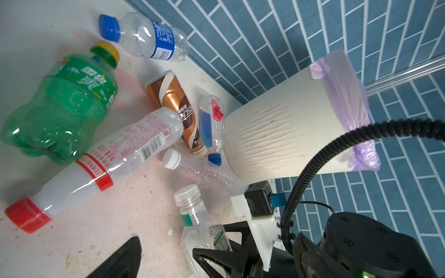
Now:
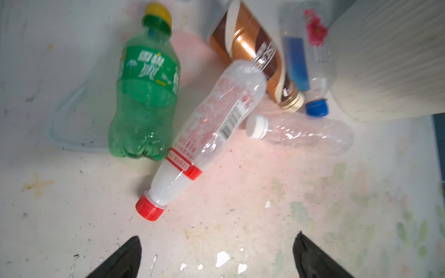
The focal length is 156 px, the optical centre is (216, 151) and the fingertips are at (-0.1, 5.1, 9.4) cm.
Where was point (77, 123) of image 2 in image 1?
out of view
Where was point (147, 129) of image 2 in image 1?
[68, 125]
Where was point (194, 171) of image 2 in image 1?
[106, 180]
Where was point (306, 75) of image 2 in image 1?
[210, 135]
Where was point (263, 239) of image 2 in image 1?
[160, 269]
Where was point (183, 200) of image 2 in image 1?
[76, 217]
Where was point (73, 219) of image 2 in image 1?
out of view
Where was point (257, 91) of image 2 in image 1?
[176, 132]
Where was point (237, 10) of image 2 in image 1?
[171, 79]
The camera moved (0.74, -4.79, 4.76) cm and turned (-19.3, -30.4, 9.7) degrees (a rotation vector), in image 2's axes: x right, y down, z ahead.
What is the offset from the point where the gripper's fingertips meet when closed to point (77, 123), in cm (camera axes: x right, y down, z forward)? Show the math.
Same point in image 1: out of view, so can't triangulate
Depth by eye ≈ 18.1 cm
Right of the camera ≈ -16.2 cm
Down from the camera ≈ -3.1 cm
From the fingertips = (right, down, depth) − fingertips = (-16.2, -3.1, 18.1) − (-0.1, 5.1, 9.4) = (-16.1, -8.2, 8.7) cm
Would closing now pinch that exact spot? no
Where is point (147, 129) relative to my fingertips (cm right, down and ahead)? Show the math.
Same point in image 1: (68, 125)
Lens distortion: small
With the camera's turn undone = (68, 125) rotated by (19.3, 30.4, -9.7) degrees = (169, 96)
Shift in y = 96 − 129 = -33 px
Pixels from centre = 96 − 151 = -55 px
Depth = (focal length × move down − pixels from centre × move ahead) / shift = (156 × (-4.79) − (-55) × 4.76) / (-33) = (-747.24 − (-261.8)) / (-33) = -485.44 / (-33) = 14.7 cm
Right of the camera = (x − centre x) × depth / focal length = (147 − 216) × 14.7 / 156 = -6.5 cm
Down from the camera = (y − centre y) × depth / focal length = (129 − 151) × 14.7 / 156 = -2.1 cm
From the fingertips = (right, down, depth) − fingertips = (-6.5, -2.1, 14.7) − (-0.1, 5.1, 9.4) = (-6.4, -7.2, 5.3) cm
Would closing now pinch that exact spot? no
